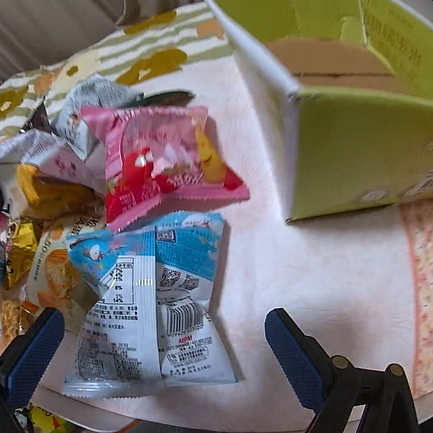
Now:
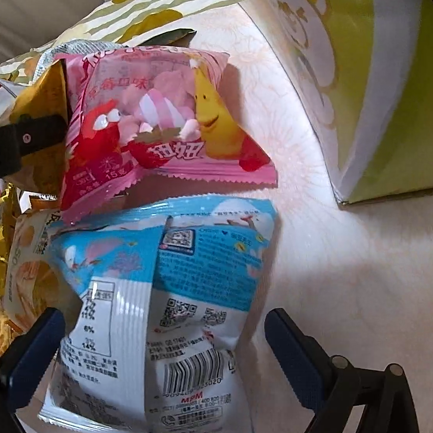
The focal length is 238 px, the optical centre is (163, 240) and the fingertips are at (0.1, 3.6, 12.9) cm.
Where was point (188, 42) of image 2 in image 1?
[190, 101]
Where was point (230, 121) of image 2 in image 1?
[218, 159]
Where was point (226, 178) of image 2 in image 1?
[216, 196]
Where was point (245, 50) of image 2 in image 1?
[233, 106]
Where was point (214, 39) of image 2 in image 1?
[210, 94]
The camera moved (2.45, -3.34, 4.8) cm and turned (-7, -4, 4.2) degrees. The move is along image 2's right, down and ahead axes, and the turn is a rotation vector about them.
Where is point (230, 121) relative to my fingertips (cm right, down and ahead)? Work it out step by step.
Same point in image 1: (218, 159)
Lens distortion: too large to triangulate
Estimated depth: about 12.2 cm
Right of the camera: about 3.9 cm
Down from the camera: about -6.9 cm
Offset = (right, down, depth) - fingertips = (3.9, -6.9, 12.2) - (0.1, 3.6, 12.9) = (3.8, -10.5, -0.7) cm
Is that point where the fingertips would close? no
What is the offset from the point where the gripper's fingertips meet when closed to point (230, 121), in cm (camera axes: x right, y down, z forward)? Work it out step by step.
Same point in image 1: (218, 159)
Lens distortion: too large to triangulate
Estimated depth: about 12.2 cm
Right of the camera: about 3.9 cm
Down from the camera: about -7.0 cm
Offset = (right, down, depth) - fingertips = (3.9, -7.0, 12.2) - (0.1, 3.6, 12.9) = (3.8, -10.6, -0.7) cm
Is that point where the fingertips would close? no
